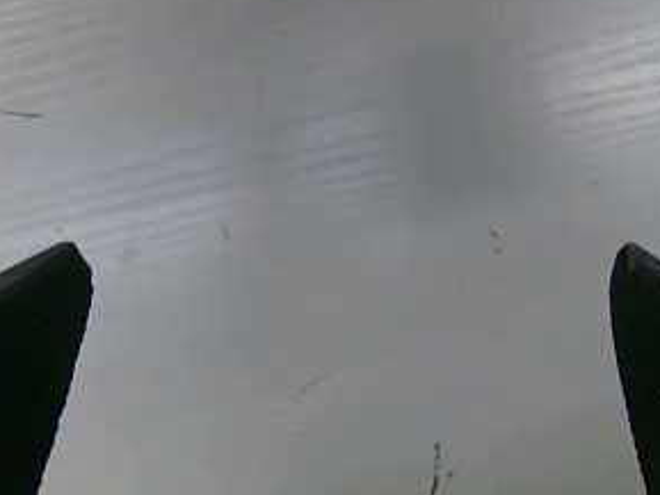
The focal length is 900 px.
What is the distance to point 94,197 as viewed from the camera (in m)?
0.261

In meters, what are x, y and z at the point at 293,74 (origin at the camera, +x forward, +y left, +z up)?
(0.252, 0.010, 0.049)

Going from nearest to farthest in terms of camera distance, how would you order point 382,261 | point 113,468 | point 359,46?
point 359,46, point 382,261, point 113,468

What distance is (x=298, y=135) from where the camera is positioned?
0.856ft

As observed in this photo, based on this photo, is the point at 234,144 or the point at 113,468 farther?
the point at 113,468

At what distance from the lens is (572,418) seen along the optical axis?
1.079 feet

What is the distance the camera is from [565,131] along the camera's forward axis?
273 millimetres

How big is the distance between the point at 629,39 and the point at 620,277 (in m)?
0.147

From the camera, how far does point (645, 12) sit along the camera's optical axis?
0.845 ft

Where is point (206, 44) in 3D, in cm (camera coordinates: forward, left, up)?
(24.4, 3.4, 5.6)

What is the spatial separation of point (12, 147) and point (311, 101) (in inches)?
3.30

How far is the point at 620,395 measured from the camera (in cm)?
32.7

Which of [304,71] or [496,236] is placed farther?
[496,236]

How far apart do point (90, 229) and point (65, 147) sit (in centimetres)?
2.6

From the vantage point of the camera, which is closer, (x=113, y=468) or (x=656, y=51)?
(x=656, y=51)

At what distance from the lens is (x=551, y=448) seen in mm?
334

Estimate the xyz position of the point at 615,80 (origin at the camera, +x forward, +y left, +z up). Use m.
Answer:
(0.267, -0.087, 0.051)

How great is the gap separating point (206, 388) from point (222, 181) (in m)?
0.074

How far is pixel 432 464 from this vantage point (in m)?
0.329

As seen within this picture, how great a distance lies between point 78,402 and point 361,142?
0.402ft

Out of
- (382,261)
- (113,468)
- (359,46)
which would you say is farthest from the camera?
(113,468)

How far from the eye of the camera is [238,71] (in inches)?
9.80

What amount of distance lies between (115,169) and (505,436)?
0.169 m
